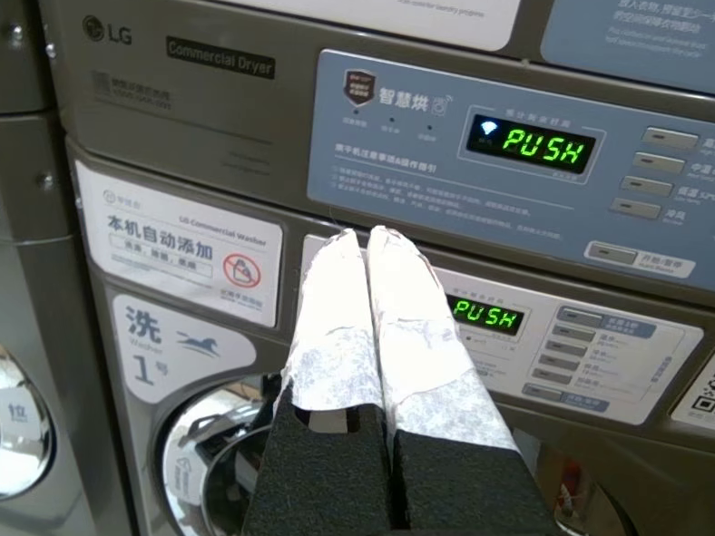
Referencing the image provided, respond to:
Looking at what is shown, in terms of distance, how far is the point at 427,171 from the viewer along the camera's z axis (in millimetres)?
375

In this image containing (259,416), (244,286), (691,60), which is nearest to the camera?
(691,60)

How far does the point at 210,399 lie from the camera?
0.586 metres

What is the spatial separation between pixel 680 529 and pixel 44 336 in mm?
665

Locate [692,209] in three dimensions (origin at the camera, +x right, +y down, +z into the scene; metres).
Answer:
(0.194, -0.034, 0.356)

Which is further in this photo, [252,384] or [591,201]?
[252,384]

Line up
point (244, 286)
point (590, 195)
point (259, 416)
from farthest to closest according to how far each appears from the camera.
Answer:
point (259, 416), point (244, 286), point (590, 195)

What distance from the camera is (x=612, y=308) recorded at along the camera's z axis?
409 millimetres

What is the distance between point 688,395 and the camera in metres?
0.443

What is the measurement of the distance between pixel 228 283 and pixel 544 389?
265 mm

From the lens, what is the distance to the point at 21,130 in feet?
1.609

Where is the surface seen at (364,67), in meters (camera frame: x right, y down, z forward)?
(0.003, -0.118, 0.346)

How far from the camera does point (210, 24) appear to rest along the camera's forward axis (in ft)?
1.166

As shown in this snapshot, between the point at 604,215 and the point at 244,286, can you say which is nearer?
the point at 604,215

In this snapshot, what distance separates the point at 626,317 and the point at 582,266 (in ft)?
0.175

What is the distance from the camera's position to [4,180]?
512 millimetres

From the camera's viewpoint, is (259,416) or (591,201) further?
(259,416)

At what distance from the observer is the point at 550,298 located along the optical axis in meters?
0.413

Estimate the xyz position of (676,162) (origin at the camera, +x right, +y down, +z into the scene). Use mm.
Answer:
(177, -59, 340)

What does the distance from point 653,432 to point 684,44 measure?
300 millimetres

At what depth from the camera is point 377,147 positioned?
0.374m

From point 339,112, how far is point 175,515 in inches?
23.83

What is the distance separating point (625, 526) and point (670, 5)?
46.5cm
